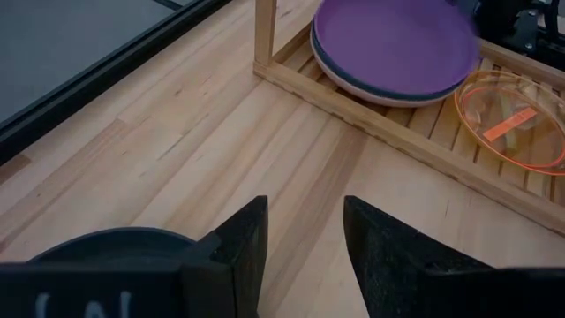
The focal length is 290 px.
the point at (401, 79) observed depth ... 0.32 metres.
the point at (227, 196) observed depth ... 0.26 metres.
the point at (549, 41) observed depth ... 0.43 metres.
